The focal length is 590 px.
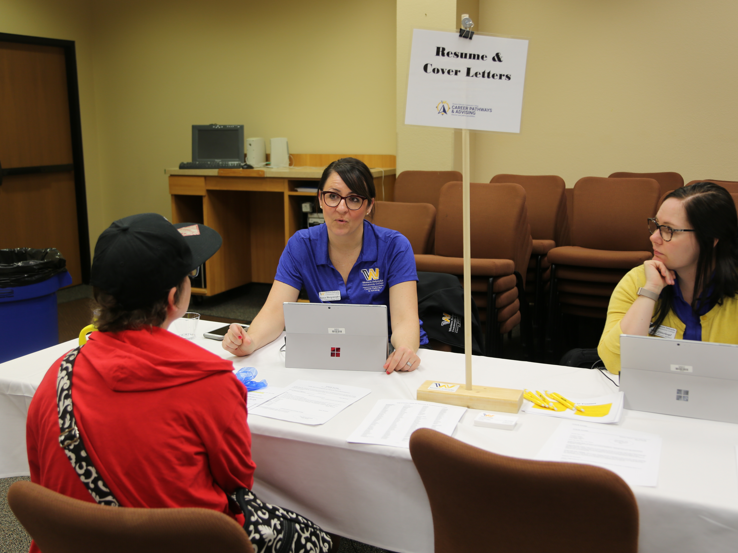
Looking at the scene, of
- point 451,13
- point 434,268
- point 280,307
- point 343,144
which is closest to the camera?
point 280,307

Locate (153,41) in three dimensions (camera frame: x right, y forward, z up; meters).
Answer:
(-1.99, 5.45, 2.17)

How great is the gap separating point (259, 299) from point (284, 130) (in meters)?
1.49

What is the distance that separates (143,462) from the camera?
0.90m

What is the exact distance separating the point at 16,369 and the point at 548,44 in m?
4.27

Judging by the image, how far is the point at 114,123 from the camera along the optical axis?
571 cm

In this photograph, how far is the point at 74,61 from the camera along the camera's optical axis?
542cm

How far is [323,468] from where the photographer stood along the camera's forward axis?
4.10 ft

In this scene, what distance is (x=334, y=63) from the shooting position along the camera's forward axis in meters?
4.92

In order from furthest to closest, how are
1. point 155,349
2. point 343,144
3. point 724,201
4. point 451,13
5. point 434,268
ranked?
1. point 343,144
2. point 451,13
3. point 434,268
4. point 724,201
5. point 155,349

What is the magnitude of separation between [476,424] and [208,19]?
16.3 ft

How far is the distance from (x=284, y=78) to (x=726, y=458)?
468 centimetres

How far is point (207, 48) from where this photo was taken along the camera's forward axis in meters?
5.26

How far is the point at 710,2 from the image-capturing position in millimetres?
4096

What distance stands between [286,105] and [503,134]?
6.10 ft

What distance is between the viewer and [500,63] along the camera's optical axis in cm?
138

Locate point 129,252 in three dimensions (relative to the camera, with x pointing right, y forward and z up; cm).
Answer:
(-38, 94, 4)

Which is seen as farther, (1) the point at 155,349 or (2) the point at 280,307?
(2) the point at 280,307

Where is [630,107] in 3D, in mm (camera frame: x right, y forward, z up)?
(1931, 4401, 1249)

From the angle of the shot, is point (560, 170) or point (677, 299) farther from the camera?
point (560, 170)

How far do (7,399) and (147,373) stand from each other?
88 centimetres

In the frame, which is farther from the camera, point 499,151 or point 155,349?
point 499,151

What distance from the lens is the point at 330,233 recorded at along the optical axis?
200cm
